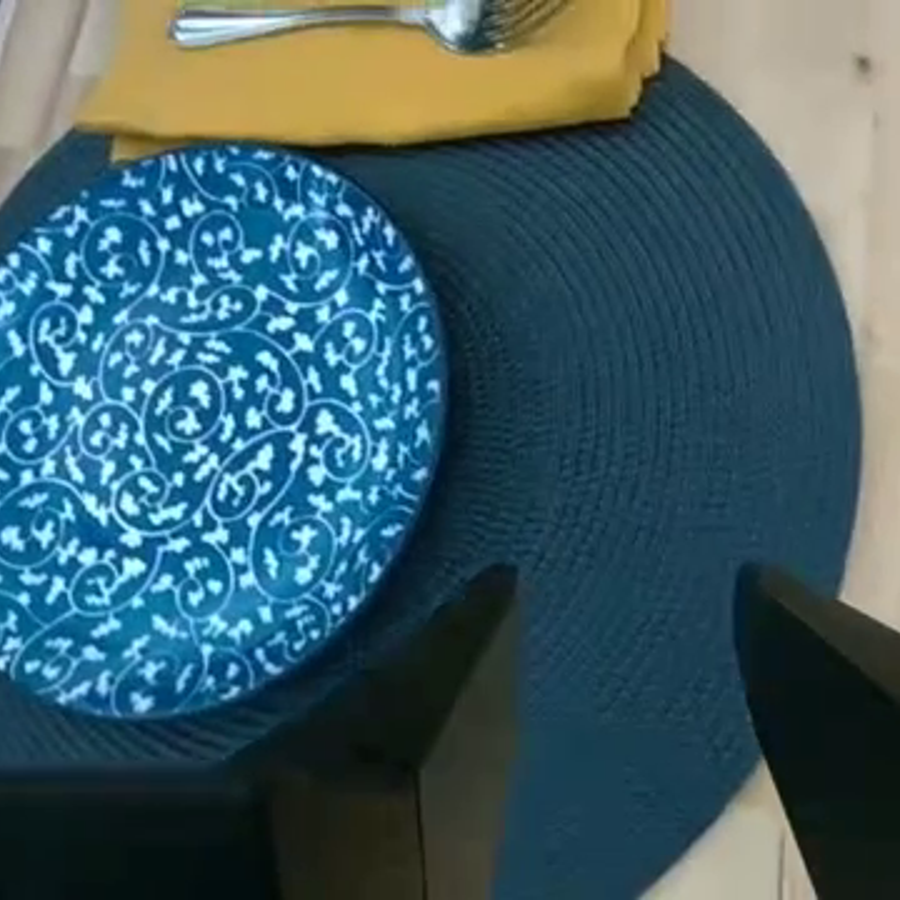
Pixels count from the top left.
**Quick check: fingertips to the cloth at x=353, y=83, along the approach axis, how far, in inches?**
About 10.1 in.

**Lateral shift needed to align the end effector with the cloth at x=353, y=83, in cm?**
Around 9.0 cm left.

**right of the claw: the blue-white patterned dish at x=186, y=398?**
nope

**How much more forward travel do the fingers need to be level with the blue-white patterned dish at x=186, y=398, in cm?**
19.7 cm ahead.

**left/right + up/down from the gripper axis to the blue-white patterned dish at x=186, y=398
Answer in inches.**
Shift 5.9 in left and 1.2 in down.

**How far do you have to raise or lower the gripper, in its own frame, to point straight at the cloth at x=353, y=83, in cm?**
Shift 8.2 cm up.

